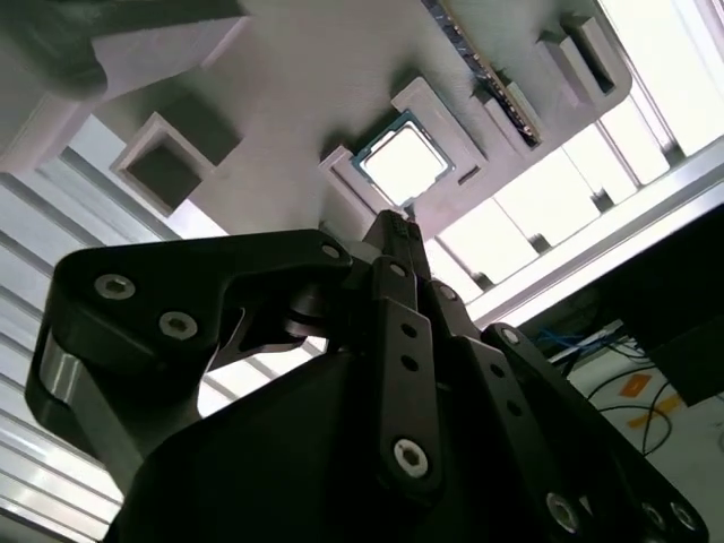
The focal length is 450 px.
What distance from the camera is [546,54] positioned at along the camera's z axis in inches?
7.83

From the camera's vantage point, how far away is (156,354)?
0.225 feet

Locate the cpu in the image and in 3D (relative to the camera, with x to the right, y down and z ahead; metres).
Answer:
(406, 158), at (0.022, -0.053, 0.216)

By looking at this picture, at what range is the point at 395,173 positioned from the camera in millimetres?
220

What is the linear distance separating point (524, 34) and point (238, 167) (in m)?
0.151

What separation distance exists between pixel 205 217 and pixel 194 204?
12 mm

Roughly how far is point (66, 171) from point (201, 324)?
0.228 m

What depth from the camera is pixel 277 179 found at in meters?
0.238

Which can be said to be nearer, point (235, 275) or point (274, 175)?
point (235, 275)

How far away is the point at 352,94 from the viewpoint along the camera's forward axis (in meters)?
0.213

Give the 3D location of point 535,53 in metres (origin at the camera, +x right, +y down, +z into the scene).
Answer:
(0.079, -0.097, 0.201)

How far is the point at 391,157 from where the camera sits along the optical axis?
216mm

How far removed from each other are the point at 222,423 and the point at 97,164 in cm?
23.4

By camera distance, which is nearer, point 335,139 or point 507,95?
point 507,95

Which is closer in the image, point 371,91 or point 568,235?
point 371,91

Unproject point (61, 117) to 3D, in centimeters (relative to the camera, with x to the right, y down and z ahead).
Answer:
(-6.0, -3.0, 8.9)

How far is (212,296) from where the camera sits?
83 mm

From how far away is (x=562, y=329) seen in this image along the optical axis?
1.306 m
